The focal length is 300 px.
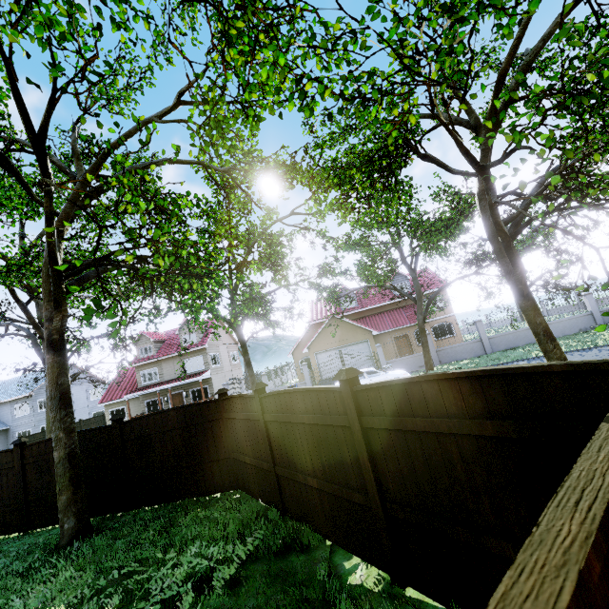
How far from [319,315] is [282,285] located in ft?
42.3

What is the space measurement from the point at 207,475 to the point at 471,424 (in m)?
7.57

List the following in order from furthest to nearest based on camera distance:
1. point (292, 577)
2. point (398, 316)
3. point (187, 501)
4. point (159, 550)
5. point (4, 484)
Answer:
point (398, 316) → point (4, 484) → point (187, 501) → point (159, 550) → point (292, 577)

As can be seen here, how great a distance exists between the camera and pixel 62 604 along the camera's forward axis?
4.59 metres

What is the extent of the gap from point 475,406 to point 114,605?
5.77 m

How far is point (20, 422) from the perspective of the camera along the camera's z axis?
1358 inches

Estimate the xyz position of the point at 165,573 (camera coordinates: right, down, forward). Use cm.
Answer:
(-225, 434, 492)

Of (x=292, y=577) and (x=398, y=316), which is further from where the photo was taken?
(x=398, y=316)

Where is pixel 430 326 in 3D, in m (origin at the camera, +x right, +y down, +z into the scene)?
(13.42, 2.38, 32.41)

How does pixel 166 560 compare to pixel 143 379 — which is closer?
pixel 166 560

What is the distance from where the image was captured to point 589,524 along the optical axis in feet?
2.07

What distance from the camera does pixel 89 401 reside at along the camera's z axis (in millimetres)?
41562

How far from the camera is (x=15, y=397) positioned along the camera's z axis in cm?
3431

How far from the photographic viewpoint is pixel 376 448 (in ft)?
12.4

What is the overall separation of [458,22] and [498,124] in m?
6.94

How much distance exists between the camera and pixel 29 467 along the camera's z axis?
29.7 feet

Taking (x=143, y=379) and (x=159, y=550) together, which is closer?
(x=159, y=550)

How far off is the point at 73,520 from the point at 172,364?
24.8 metres

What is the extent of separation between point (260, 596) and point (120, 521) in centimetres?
526

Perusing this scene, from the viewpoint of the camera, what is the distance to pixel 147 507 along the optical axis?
8.27 meters

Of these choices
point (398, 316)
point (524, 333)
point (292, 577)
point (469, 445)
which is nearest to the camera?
point (469, 445)

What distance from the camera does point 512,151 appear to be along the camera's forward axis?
4516 mm

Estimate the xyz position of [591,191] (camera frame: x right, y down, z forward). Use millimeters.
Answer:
(4177, -1642, 4434)
